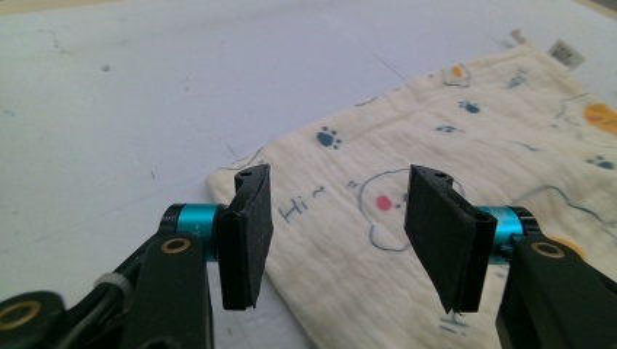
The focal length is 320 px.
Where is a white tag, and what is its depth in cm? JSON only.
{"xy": [563, 54], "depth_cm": 30.0}
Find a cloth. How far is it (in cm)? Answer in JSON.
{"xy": [494, 119], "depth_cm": 22.5}
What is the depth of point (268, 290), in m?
0.136
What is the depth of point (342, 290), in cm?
13.9
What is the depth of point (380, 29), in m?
0.287
